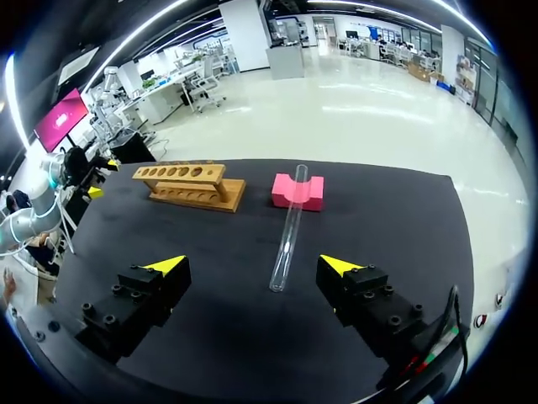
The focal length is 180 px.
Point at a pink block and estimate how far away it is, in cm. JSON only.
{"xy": [308, 194], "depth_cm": 26.4}
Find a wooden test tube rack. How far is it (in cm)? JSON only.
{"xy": [223, 191], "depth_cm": 29.6}
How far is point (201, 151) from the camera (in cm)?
199.2
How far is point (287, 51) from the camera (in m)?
2.62
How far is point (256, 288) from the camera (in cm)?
22.4
